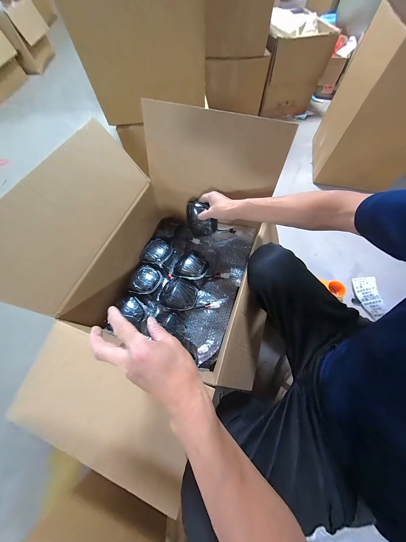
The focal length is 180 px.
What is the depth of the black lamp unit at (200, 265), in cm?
66.5
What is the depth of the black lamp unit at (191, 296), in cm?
61.9
